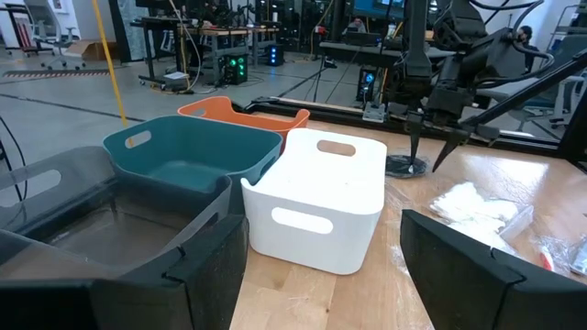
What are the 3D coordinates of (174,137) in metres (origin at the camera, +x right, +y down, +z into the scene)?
(-0.191, -0.048, 0.467)

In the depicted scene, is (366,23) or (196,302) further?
(366,23)

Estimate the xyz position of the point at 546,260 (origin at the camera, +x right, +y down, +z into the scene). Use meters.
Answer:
(0.276, 0.102, 0.324)

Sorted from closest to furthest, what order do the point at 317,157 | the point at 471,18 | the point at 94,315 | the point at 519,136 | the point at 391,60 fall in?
the point at 94,315 < the point at 317,157 < the point at 471,18 < the point at 519,136 < the point at 391,60

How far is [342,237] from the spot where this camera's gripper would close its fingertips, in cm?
17.3

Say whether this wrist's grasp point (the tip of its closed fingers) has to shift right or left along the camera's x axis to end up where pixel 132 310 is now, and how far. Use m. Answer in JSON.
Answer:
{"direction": "left", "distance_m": 0.034}

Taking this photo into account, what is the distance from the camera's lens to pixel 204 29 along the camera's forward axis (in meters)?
4.330

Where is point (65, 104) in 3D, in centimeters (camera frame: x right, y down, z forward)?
(-282.3, -78.1, 360.0)

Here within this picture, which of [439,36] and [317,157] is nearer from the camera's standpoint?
[317,157]

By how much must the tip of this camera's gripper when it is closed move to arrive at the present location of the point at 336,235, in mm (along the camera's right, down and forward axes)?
(27, 42, 164)

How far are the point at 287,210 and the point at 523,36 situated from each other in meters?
0.428

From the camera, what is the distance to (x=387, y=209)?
0.414 m

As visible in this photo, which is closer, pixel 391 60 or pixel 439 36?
pixel 439 36

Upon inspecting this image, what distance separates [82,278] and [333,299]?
0.200m

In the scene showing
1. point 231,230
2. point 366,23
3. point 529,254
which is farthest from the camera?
point 366,23

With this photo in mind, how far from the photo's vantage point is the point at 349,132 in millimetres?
693

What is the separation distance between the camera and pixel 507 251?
1.121 feet

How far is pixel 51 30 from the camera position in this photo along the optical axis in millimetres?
5479

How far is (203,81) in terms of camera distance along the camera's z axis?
16.178 feet

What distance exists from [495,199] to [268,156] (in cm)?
36.2

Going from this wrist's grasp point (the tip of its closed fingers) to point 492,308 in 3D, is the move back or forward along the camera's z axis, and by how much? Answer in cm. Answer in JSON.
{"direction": "back", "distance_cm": 4.7}

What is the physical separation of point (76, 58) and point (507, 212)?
7.132m

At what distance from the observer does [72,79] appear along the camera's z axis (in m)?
4.752

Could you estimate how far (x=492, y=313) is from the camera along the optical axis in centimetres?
6.3

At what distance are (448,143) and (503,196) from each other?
0.389ft

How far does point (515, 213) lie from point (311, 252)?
0.328m

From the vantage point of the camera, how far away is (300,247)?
295 mm
